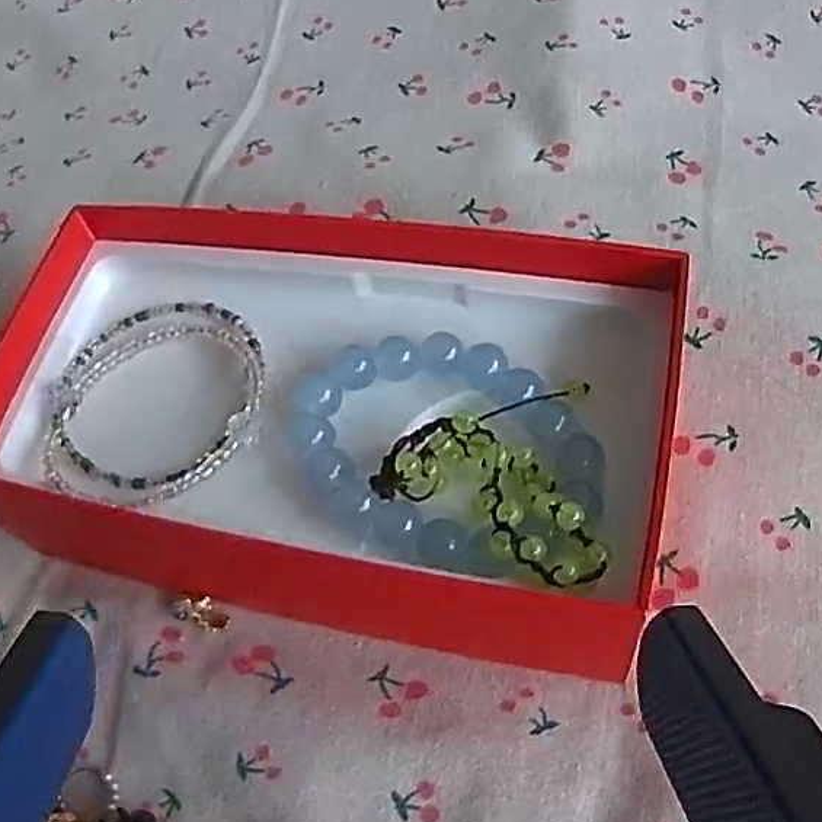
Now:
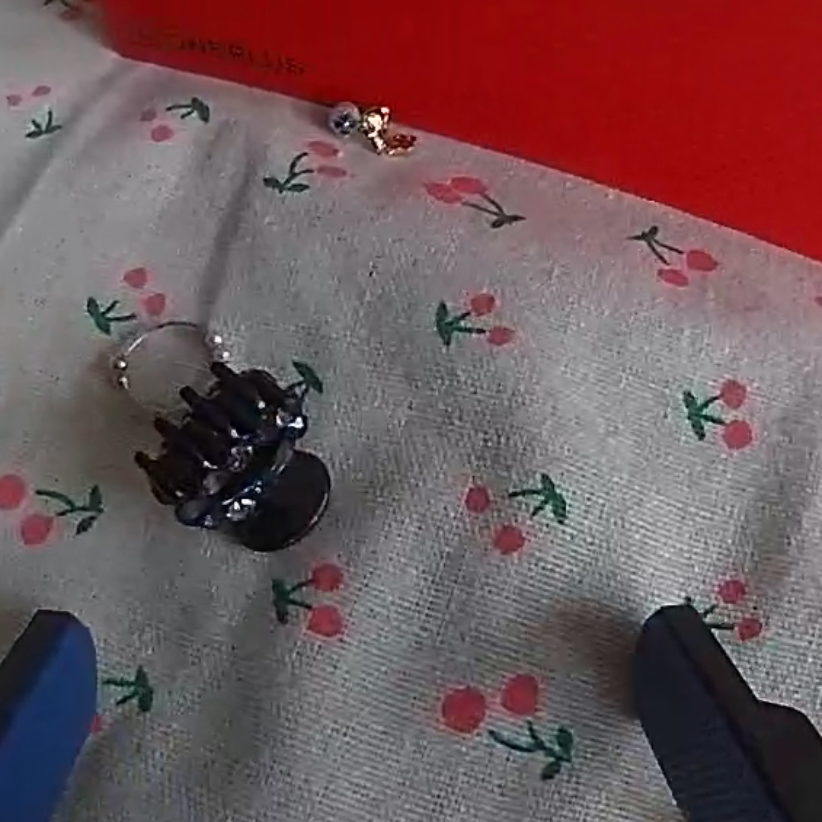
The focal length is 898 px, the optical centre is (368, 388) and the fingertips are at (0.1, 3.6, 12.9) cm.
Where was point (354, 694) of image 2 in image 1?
out of view
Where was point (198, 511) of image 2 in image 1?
out of view
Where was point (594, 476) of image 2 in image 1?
out of view
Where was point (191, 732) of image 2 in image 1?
out of view
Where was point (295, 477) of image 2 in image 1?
out of view
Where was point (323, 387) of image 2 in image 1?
[180, 805]
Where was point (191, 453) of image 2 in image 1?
out of view
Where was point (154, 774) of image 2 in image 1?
out of view
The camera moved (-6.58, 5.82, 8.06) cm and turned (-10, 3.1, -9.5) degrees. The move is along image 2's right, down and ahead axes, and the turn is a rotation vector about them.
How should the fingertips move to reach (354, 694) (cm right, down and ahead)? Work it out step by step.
In image 1: out of view, so can't triangulate
Depth ~ 11.4 cm
Right of the camera = (x - centre x) * depth / focal length = (354 - 368) * 11.4 / 898 = -0.2 cm
Down from the camera = (y - centre y) * depth / focal length = (694 - 388) * 11.4 / 898 = 3.9 cm
From the fingertips = (right, down, depth) - fingertips = (-0.2, 3.9, 11.4) - (0.1, 3.6, 12.9) = (-0.3, 0.3, -1.5) cm
Between the fingers? yes
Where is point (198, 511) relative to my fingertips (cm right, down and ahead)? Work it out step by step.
In image 1: out of view, so can't triangulate
Depth ~ 11.9 cm
Right of the camera = (x - centre x) * depth / focal length = (198 - 368) * 11.9 / 898 = -2.3 cm
Down from the camera = (y - centre y) * depth / focal length = (511 - 388) * 11.9 / 898 = 1.6 cm
From the fingertips = (right, down, depth) - fingertips = (-2.3, 1.6, 11.9) - (0.1, 3.6, 12.9) = (-2.4, -2.0, -1.0) cm
Between the fingers? no
